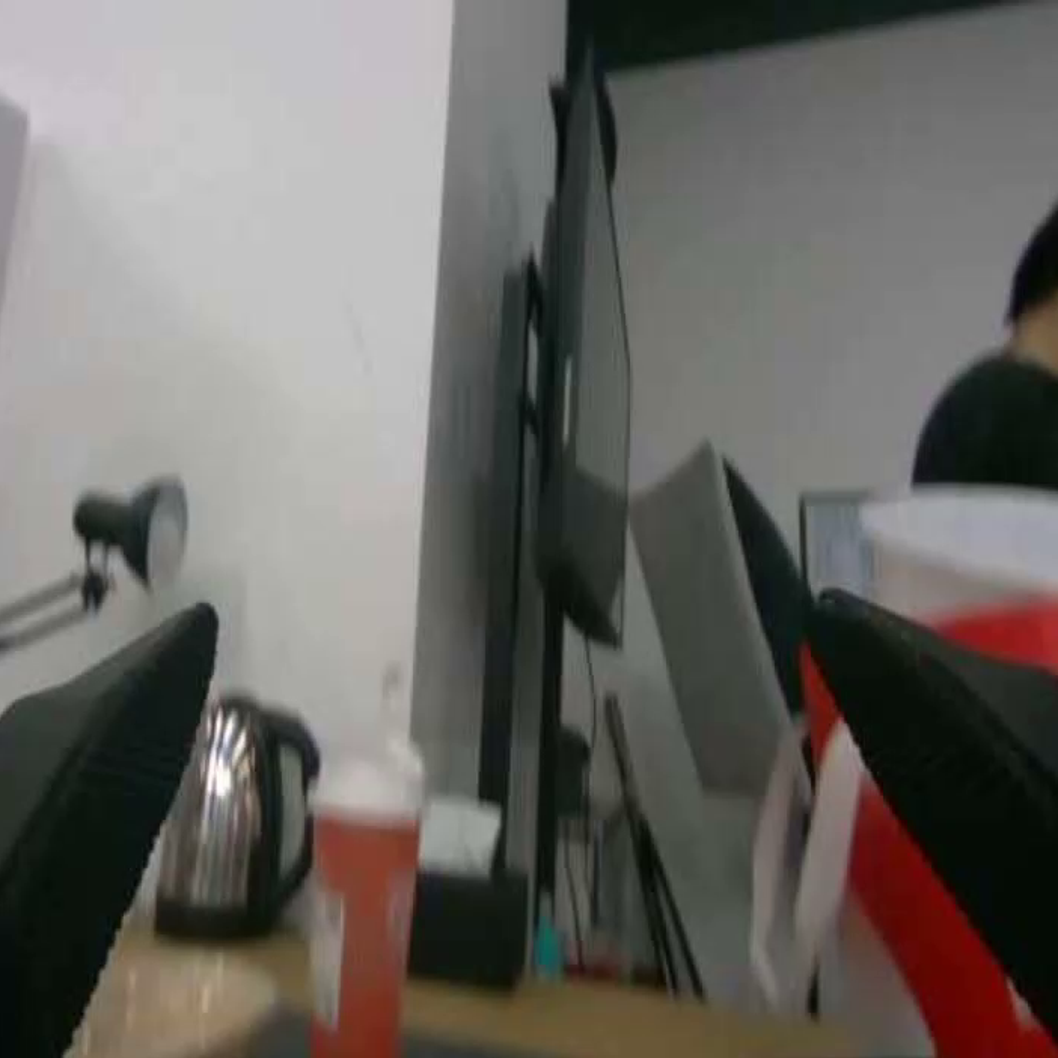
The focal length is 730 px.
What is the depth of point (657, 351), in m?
3.438
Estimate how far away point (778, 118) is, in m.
3.452
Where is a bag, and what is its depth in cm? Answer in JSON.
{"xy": [898, 905], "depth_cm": 35.8}
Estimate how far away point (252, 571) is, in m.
1.144
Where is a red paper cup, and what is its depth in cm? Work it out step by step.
Position in the image: (357, 918)
Edges: (313, 901), (411, 904)
Apparent size = sqrt((411 - 313)^2 + (904 - 901)^2) = 98 px
Real size: about 6.7 cm
Distance from the camera = focal length * real size / apparent size = 730 * 6.7 / 98 = 49.9 cm
